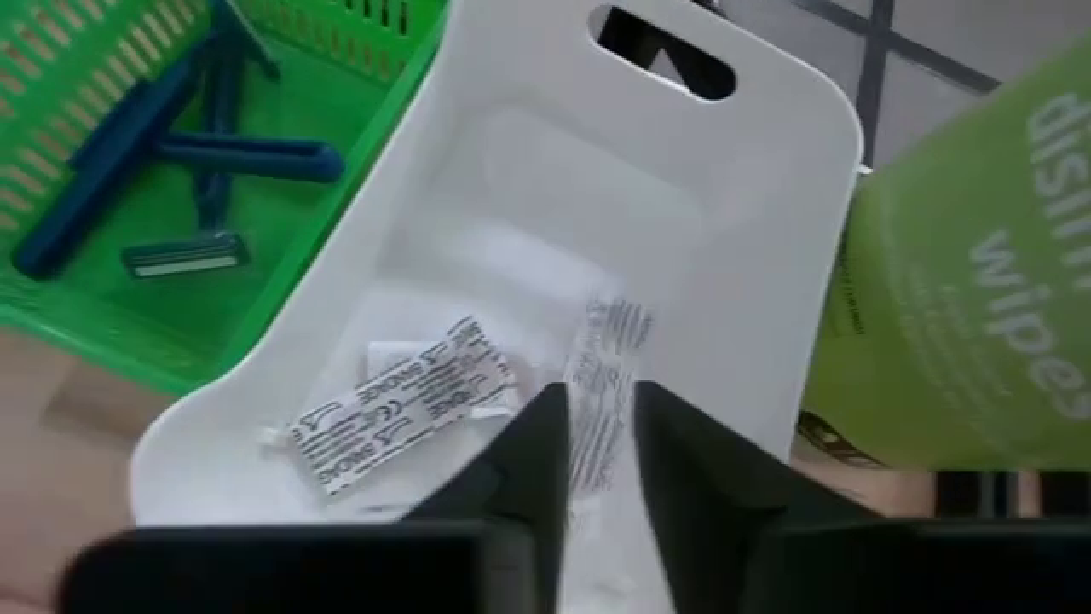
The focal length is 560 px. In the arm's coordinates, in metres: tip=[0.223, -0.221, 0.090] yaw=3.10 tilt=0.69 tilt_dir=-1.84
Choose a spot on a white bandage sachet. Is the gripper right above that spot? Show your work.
White bandage sachet: at (600, 401)
Spot straight below the gripper: (533, 439)
Error right in the image ≈ 0.026 m
Error up in the image ≈ 0.014 m
Image right, in the arm's axes = (cos(yaw), sin(yaw)) = (cos(3.10), sin(3.10)) = (-0.999, 0.042)
Image up, in the arm's axes = (-sin(yaw), cos(yaw)) = (-0.042, -0.999)
Move = error right × image right + error up × image up = 0.026 × (-0.999, 0.042) + 0.014 × (-0.042, -0.999) = (-0.027, -0.013) m
Target = tip + move = (0.223, -0.221) + (-0.027, -0.013) = (0.196, -0.234) m
Length of the move = √((-0.027)² + (-0.013)²) = 0.030 m
Lined up (within 0.02 m)? 0.030 ≥ 0.02, so no
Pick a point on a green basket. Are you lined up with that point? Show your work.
Green basket: at (103, 272)
Spot straight below the gripper: (533, 439)
Error right in the image ≈ -0.148 m
Error up in the image ≈ 0.051 m
Image right, in the arm's axes = (cos(yaw), sin(yaw)) = (cos(3.10), sin(3.10)) = (-0.999, 0.042)
Image up, in the arm's axes = (-sin(yaw), cos(yaw)) = (-0.042, -0.999)
Move = error right × image right + error up × image up = -0.148 × (-0.999, 0.042) + 0.051 × (-0.042, -0.999) = (0.146, -0.057) m
Target = tip + move = (0.223, -0.221) + (0.146, -0.057) = (0.369, -0.278) m
Length of the move = √(0.146² + (-0.057)²) = 0.157 m
Lined up (within 0.02 m)? 0.157 ≥ 0.02, so no
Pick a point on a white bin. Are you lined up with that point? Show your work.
White bin: at (510, 256)
Spot straight below the gripper: (533, 439)
Error right in the image ≈ -0.010 m
Error up in the image ≈ 0.070 m
Image right, in the arm's axes = (cos(yaw), sin(yaw)) = (cos(3.10), sin(3.10)) = (-0.999, 0.042)
Image up, in the arm's axes = (-sin(yaw), cos(yaw)) = (-0.042, -0.999)
Move = error right × image right + error up × image up = -0.010 × (-0.999, 0.042) + 0.070 × (-0.042, -0.999) = (0.007, -0.070) m
Target = tip + move = (0.223, -0.221) + (0.007, -0.070) = (0.230, -0.291) m
Length of the move = √(0.007² + (-0.070)²) = 0.070 m
Lined up (within 0.02 m)? 0.070 ≥ 0.02, so no
